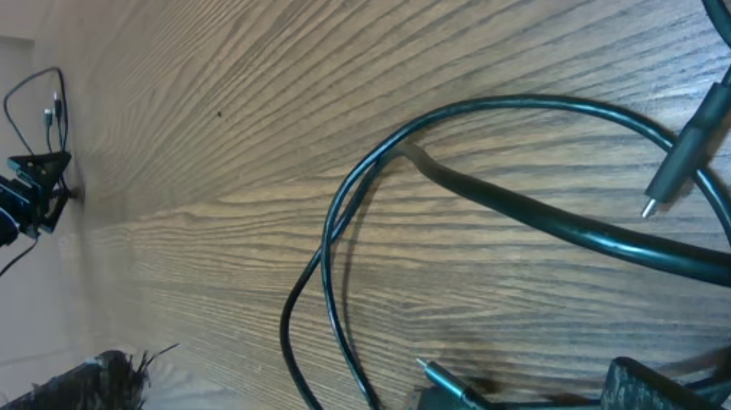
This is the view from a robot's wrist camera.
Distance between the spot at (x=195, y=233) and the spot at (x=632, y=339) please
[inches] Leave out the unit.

14.2

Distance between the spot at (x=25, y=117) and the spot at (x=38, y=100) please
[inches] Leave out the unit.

1.7

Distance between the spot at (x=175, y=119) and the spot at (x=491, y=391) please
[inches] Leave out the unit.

14.1

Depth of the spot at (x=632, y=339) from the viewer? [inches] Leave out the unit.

6.1

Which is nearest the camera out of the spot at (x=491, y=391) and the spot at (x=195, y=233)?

spot at (x=491, y=391)

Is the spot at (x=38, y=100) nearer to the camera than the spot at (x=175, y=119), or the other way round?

spot at (x=175, y=119)

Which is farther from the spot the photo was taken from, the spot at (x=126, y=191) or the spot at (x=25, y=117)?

spot at (x=25, y=117)

